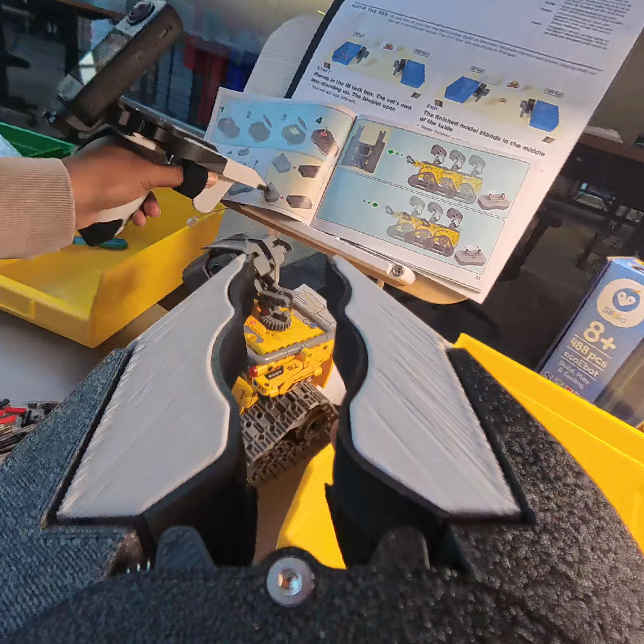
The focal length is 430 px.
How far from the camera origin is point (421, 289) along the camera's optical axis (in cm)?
42.8

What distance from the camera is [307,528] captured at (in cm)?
30.0

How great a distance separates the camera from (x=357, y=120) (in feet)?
1.453

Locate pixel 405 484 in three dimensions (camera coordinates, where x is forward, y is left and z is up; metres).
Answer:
(0.069, -0.013, -0.025)

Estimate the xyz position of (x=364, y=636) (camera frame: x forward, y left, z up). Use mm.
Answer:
(49, -4, -34)

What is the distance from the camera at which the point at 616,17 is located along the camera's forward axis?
394mm

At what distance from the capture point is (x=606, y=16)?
0.396 meters

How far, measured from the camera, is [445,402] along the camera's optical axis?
0.274 ft

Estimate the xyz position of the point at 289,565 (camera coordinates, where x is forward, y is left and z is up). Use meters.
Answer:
(0.055, 0.004, -0.030)

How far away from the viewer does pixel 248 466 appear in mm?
341

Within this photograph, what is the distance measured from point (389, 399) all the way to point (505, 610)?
0.037m

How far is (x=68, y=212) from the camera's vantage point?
304mm

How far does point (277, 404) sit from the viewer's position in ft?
1.169

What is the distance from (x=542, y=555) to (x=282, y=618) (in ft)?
0.117
